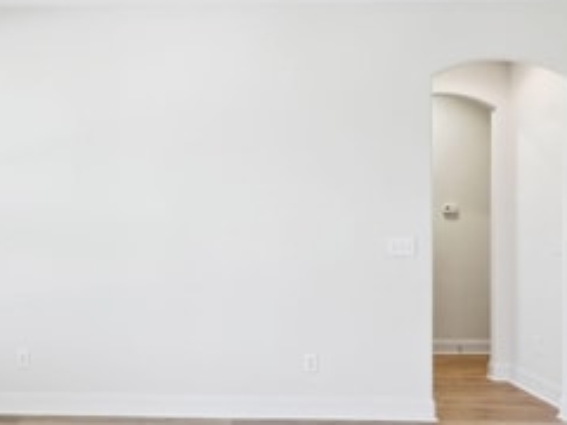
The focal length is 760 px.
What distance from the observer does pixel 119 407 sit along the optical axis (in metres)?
4.99

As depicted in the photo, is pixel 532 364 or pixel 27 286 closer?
pixel 27 286

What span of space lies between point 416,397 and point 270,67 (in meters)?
2.43

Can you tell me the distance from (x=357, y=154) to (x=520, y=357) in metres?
2.48

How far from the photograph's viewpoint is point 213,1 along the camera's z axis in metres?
4.99

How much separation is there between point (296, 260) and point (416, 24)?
177cm

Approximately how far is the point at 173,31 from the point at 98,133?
0.86m

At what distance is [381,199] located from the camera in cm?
521

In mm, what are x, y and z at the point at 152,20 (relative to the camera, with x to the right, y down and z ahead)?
(-904, -1308, 5111)

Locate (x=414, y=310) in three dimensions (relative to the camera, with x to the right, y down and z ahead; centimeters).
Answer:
(85, 66, 521)

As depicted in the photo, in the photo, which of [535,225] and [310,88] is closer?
[310,88]

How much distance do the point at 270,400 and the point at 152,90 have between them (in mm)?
2245

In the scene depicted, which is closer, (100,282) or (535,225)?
(100,282)

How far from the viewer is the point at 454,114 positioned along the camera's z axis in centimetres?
843

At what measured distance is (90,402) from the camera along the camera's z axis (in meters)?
4.99

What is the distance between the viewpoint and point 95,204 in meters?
5.06

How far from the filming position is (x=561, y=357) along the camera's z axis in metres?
5.65

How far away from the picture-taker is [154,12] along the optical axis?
5.11 metres

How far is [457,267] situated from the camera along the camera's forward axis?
8.29m

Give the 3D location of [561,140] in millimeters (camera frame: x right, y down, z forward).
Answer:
(1958, -510, 5764)

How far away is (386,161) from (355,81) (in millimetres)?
579
